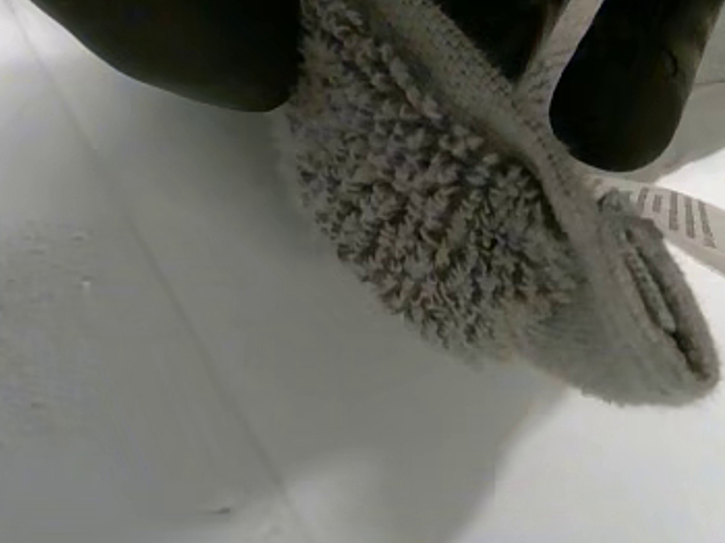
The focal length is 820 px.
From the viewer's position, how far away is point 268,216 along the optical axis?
0.146 meters

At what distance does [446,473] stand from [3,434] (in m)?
0.072

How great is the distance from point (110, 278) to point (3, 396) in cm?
2.4

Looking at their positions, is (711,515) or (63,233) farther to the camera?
(711,515)

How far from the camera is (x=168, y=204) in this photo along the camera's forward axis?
0.449 feet

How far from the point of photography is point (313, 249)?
0.148 metres

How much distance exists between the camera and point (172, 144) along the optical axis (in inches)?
5.60

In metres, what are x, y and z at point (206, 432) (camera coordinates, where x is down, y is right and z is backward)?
(0.024, -0.023, -0.125)

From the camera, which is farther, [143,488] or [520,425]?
[520,425]

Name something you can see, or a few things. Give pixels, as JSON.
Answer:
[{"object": "white label", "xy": [684, 229]}]

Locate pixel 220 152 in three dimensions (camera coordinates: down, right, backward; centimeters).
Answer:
(-2.2, -2.6, -14.6)

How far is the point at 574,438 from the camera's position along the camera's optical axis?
0.550ft

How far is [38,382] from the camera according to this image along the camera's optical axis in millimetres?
115

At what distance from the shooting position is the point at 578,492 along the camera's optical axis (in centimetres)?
16.2

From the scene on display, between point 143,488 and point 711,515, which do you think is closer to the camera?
point 143,488

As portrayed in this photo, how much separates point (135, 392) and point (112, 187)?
0.034 meters

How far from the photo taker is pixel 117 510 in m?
0.113
